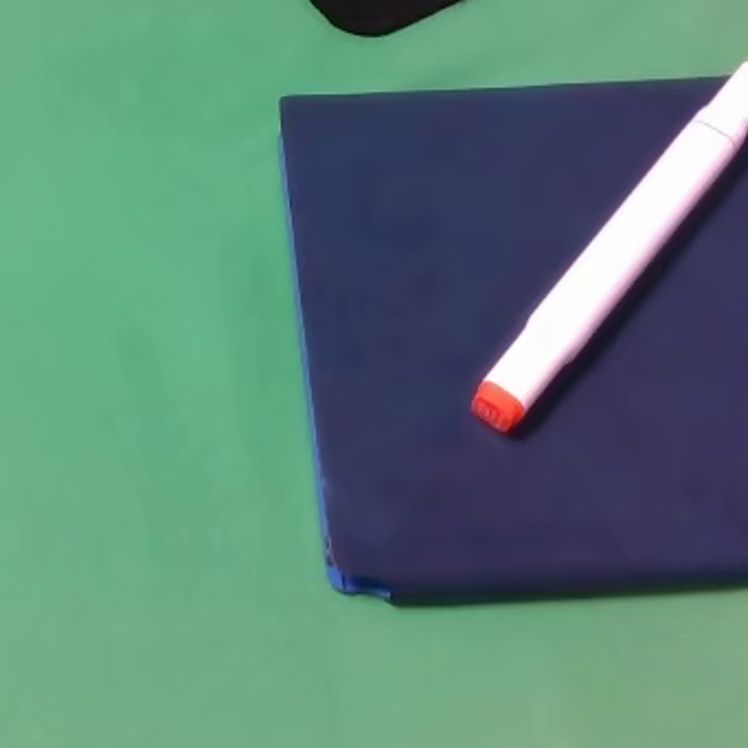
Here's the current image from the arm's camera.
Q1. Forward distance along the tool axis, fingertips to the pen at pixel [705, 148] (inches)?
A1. 10.9 in

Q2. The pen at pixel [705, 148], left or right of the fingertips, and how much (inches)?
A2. right: 6.1 in

